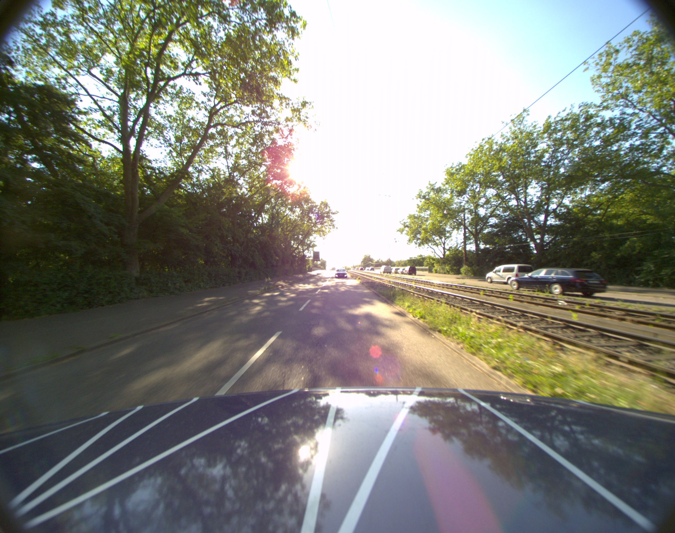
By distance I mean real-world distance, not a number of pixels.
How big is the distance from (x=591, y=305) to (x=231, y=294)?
1756 cm

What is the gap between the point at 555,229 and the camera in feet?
84.2

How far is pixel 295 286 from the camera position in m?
21.9

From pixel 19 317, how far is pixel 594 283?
2140 centimetres

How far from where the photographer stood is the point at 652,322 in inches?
254

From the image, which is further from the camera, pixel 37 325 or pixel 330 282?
pixel 330 282

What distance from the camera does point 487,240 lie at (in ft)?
99.8

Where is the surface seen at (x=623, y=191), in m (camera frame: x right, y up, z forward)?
(27.14, 7.42, 22.63)

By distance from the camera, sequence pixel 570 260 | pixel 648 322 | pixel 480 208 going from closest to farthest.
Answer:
pixel 648 322, pixel 570 260, pixel 480 208

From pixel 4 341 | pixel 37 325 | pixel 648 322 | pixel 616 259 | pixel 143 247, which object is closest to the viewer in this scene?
pixel 4 341

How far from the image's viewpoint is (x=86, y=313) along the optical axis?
871 cm

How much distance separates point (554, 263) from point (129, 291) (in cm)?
3283

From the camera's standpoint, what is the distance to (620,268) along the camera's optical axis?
18066 millimetres

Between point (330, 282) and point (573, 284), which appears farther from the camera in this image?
point (330, 282)

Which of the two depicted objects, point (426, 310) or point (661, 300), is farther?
point (661, 300)

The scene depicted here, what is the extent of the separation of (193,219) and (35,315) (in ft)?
25.4

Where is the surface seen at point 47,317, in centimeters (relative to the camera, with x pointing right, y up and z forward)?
(-951, -159, 774)

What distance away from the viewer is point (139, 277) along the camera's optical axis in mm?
11671

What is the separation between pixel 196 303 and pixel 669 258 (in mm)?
27842

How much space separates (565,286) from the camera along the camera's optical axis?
11779mm

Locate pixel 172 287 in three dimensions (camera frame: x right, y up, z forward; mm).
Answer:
(-9378, -1013, 13353)

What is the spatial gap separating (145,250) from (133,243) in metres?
1.40

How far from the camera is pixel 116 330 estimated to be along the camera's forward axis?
6594 millimetres
